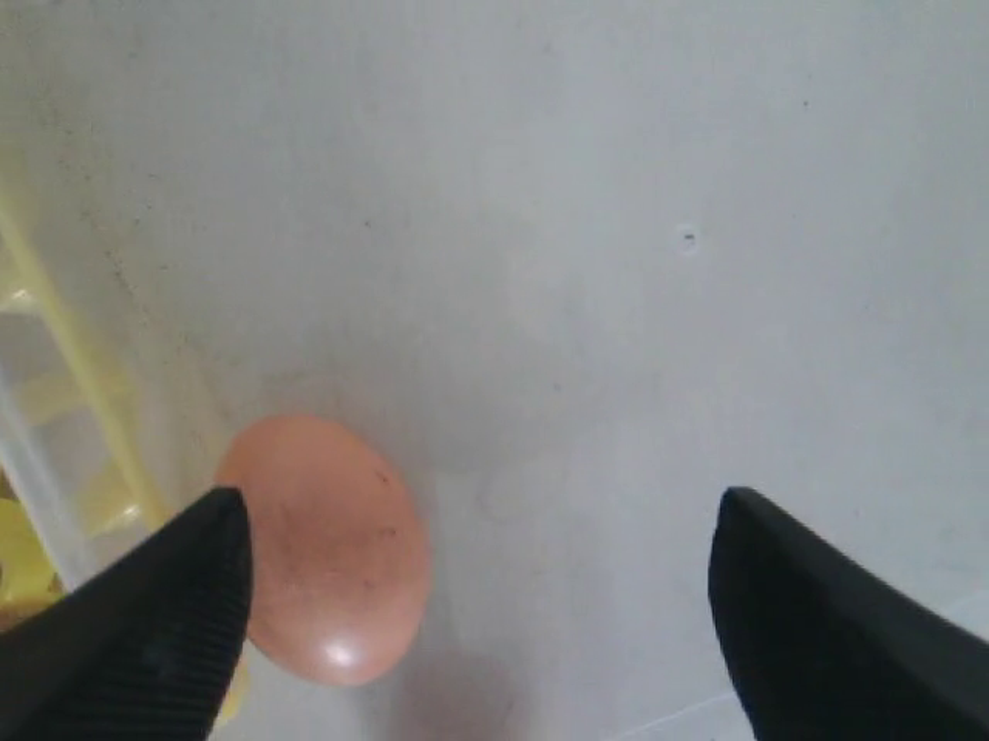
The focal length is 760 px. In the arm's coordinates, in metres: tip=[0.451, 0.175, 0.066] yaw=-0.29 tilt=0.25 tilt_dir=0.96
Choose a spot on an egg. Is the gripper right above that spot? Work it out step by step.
Egg: pixel (334, 556)
Where the gripper would land: (464, 442)
Error right in the picture ≈ -0.026 m
Error up in the picture ≈ -0.010 m
Picture right, in the arm's axes = (cos(yaw), sin(yaw)) = (cos(-0.29), sin(-0.29)) = (0.958, -0.286)
Picture up, in the arm's axes = (-sin(yaw), cos(yaw)) = (0.286, 0.958)
Move = error right * picture right + error up * picture up = -0.026 * (0.958, -0.286) + (-0.010) * (0.286, 0.958) = (-0.028, -0.002) m
Goal = tip + move = (0.451, 0.175) + (-0.028, -0.002) = (0.423, 0.173) m
Length of the move = sqrt((-0.028)^2 + (-0.002)^2) = 0.028 m
Lined up (within 0.02 m)? 0.028 >= 0.02, so no
